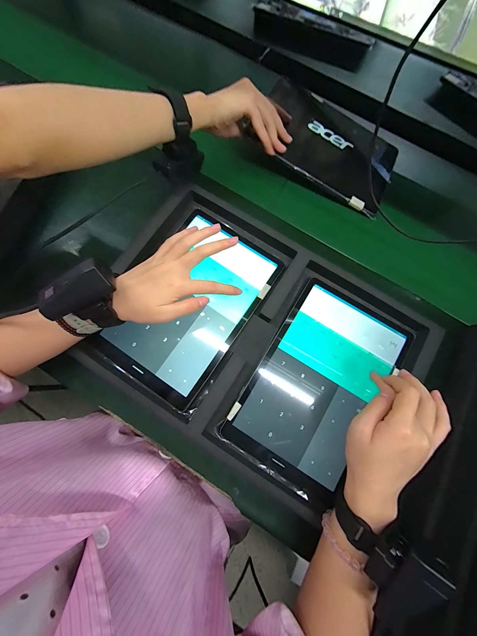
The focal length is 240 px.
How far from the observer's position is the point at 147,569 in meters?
0.21

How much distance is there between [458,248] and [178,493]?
54.7cm

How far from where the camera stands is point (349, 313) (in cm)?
34.4

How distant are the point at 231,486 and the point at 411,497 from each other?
0.22m

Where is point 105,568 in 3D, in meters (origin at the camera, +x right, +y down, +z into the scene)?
(-0.113, 0.213, 0.204)

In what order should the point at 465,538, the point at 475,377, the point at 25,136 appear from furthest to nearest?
the point at 475,377, the point at 465,538, the point at 25,136

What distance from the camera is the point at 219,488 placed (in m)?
0.31

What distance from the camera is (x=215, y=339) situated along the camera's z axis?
33.4 centimetres

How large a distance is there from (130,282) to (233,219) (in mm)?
189

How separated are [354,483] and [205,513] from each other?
0.18 metres

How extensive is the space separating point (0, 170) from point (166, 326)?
0.23 meters

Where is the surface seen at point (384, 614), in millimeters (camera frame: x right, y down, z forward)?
(164, 335, 270)

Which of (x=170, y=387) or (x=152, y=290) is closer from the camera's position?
(x=152, y=290)

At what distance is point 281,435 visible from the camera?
0.31 metres

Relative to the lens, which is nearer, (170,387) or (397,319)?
(170,387)

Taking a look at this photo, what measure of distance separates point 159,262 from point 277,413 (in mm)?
244

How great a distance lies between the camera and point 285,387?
0.32 meters

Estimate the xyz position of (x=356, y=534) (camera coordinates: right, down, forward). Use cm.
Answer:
(11.3, 20.8, 22.9)

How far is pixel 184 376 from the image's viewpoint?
0.32 m

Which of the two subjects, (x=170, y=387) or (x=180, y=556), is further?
(x=170, y=387)

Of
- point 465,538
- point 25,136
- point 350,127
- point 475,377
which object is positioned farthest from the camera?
point 350,127

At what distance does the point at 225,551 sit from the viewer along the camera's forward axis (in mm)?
306

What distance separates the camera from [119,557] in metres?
0.21
